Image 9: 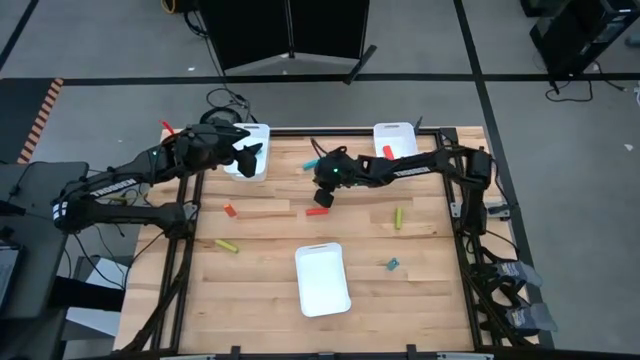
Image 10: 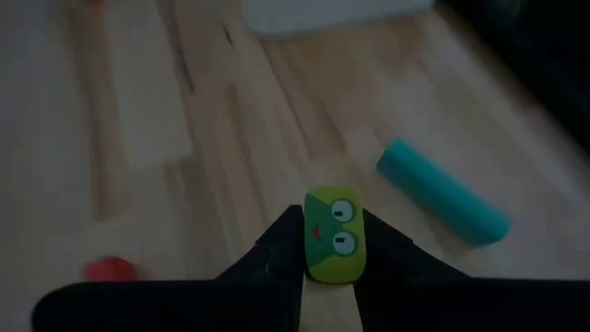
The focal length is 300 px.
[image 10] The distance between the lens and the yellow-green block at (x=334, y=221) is 3 in.
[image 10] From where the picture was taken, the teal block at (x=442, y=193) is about 6 in away.
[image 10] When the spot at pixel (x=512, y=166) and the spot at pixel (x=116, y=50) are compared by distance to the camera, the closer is the spot at pixel (x=512, y=166).
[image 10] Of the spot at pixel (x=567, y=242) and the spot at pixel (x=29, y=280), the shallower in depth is the spot at pixel (x=29, y=280).
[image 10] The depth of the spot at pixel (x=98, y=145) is 8 in.
